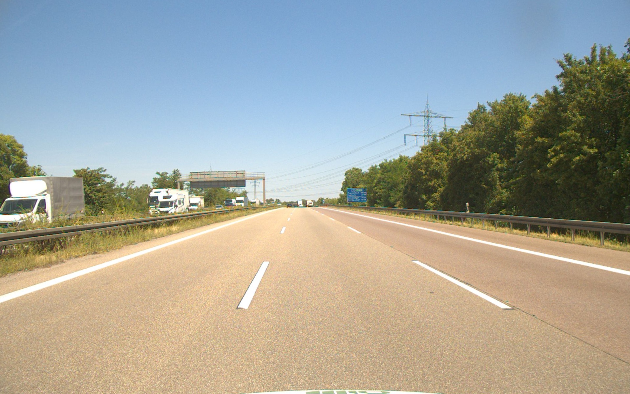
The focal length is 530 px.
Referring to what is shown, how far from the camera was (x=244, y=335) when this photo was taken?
607 cm

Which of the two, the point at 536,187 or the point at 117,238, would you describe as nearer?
the point at 117,238

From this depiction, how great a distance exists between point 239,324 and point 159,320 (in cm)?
108

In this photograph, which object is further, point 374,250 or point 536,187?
point 536,187

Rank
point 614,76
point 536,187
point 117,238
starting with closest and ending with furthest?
point 117,238 → point 614,76 → point 536,187

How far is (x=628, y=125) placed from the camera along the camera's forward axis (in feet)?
77.1

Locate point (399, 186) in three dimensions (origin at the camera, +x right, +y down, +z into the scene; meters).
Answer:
(11.92, -1.05, 79.39)

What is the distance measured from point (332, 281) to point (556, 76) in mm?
22109

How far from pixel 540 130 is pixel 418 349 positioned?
27210mm

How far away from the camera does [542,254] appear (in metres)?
15.2

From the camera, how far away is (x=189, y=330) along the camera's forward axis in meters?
6.23

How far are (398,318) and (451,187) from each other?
42.8 meters

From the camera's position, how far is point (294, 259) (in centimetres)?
1405

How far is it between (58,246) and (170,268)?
588 cm

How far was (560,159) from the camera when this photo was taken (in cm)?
2633

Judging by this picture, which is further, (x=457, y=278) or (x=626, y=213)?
(x=626, y=213)

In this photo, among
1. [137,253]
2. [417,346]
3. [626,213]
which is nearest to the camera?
[417,346]

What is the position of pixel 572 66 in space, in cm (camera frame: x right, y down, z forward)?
(1287, -617, 2703)

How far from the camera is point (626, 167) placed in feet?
73.4

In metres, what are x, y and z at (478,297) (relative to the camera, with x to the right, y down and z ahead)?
(2.46, 1.54, 8.21)

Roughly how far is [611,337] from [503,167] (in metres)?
34.9

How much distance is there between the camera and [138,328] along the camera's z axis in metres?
6.34

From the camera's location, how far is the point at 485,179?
132 ft
